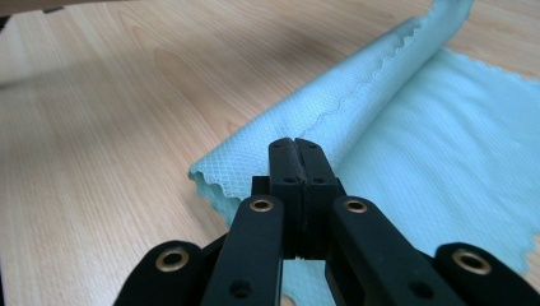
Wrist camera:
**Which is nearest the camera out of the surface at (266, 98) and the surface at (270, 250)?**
surface at (270, 250)

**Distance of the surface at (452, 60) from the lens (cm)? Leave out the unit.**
23.8

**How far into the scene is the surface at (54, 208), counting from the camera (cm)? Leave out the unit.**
15.4

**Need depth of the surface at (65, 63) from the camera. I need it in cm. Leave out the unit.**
24.9

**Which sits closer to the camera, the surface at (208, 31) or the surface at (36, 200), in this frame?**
surface at (36, 200)

